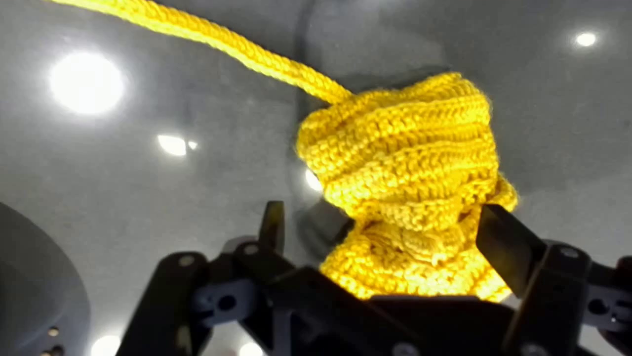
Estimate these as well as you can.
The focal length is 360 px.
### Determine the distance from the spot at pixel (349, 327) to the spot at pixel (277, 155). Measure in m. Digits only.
0.182

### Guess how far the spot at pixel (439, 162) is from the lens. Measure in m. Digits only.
0.194

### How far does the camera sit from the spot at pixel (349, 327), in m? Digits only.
0.076

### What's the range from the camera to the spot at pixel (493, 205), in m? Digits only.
0.155

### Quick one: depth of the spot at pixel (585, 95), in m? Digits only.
0.273

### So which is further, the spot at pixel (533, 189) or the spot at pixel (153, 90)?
spot at pixel (533, 189)

